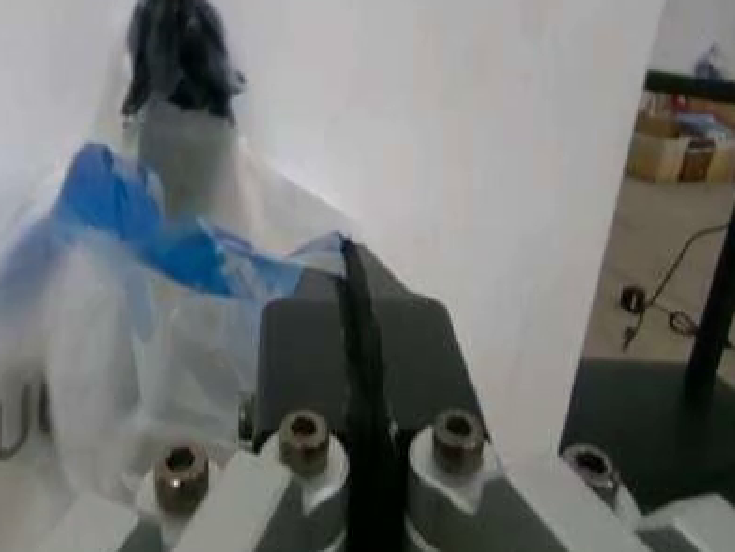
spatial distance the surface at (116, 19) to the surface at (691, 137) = 367.7 cm
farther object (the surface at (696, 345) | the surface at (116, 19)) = The surface at (696, 345)
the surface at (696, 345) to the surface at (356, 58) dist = 127.0 cm
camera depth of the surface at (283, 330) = 10.8 cm
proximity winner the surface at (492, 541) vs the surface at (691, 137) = The surface at (492, 541)
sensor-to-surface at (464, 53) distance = 49.1 cm
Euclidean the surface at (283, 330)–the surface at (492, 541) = 4.6 cm
